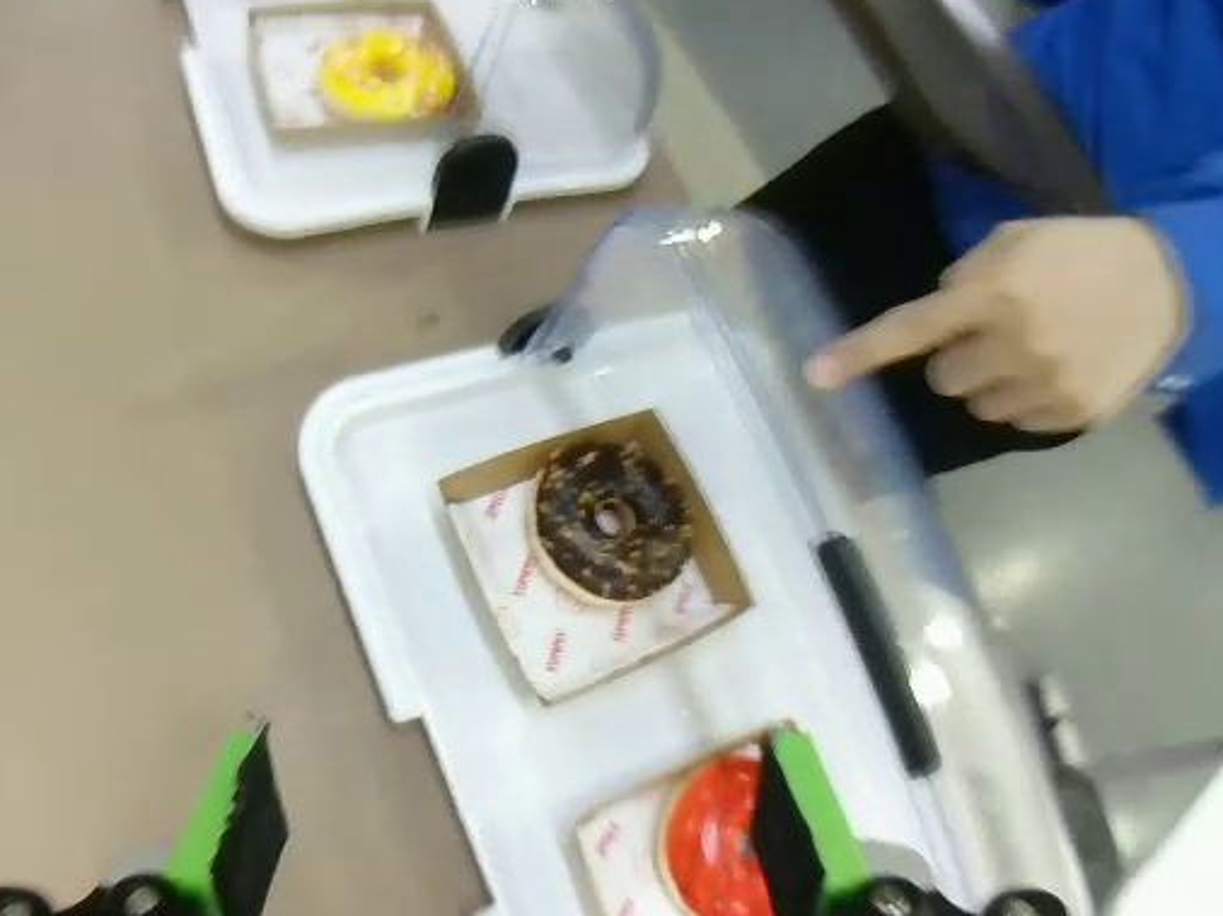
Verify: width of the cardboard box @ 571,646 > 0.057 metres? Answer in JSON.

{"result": true}

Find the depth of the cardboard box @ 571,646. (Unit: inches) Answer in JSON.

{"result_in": 18.3}

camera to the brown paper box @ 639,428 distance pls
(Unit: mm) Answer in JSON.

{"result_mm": 501}

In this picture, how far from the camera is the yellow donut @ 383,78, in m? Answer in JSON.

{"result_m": 0.547}

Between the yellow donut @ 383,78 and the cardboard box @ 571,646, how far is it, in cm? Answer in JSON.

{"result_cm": 39.6}

